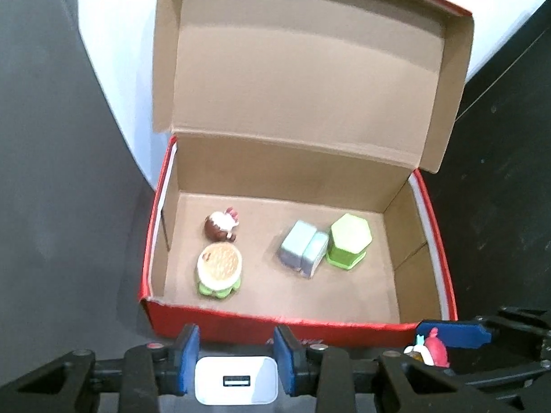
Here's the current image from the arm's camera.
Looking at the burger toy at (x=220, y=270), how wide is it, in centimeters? 5.2 cm.
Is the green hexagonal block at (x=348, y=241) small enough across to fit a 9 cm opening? Yes.
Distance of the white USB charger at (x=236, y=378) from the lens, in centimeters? 14.1 cm.
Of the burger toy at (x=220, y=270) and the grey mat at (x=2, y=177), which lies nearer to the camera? The grey mat.
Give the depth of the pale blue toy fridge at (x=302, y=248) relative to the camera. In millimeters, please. 394 mm.
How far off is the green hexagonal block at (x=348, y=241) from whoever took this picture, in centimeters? 39.3 cm.
